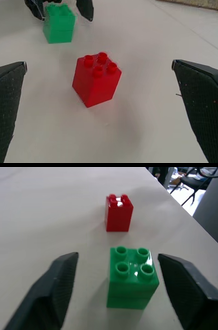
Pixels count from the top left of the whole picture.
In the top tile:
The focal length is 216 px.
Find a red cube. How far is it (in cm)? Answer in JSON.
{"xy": [97, 78], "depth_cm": 18.0}
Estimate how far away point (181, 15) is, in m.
0.45
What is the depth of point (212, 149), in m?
0.07
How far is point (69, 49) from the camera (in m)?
0.27
